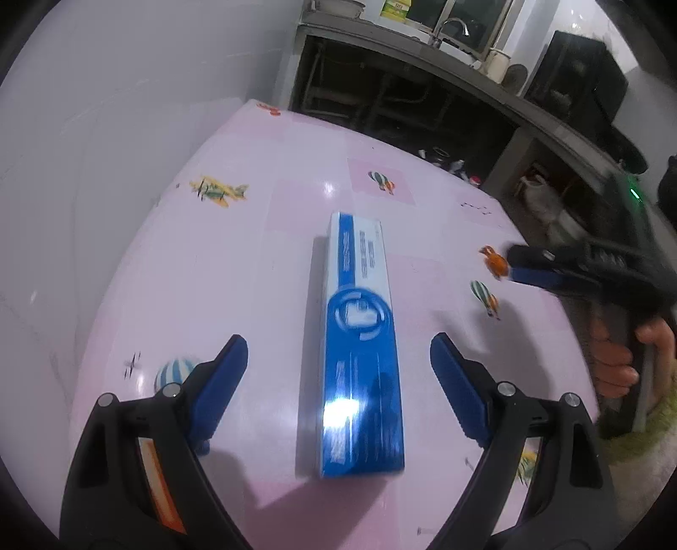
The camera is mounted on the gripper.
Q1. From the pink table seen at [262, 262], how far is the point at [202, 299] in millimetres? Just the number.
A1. 59

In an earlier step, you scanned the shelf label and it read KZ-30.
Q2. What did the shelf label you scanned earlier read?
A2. KZ-30

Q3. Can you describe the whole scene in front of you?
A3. A tall blue-and-white package rests on a pale pink surface printed with small pictures such as hot-air balloons and a plane. The two jaws of my gripper are at the bottom of the view, and a hand holds a dark device on the right. Behind the surface is a kitchen counter with various items on and under it.

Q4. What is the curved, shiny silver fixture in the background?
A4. A kitchen faucet

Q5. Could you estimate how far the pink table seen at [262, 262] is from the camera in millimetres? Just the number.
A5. 207

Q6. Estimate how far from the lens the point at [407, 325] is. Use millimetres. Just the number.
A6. 209

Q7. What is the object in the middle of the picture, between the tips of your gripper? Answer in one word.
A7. Box

